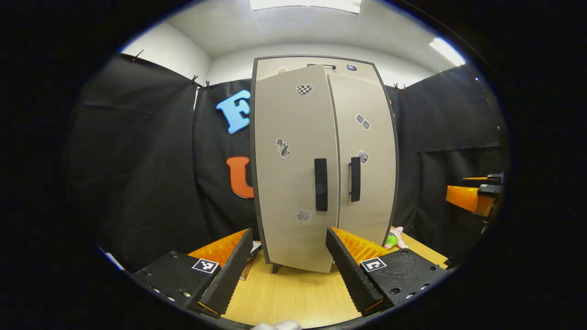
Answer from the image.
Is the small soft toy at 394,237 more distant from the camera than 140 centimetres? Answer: no
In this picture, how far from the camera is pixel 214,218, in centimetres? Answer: ~95.6 centimetres
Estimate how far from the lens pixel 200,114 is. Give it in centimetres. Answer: ~89.1 centimetres
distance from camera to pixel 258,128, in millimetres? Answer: ~443 millimetres
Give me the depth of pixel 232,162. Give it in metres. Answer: ~0.959 metres
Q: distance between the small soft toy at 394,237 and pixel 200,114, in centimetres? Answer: ~161.5 centimetres
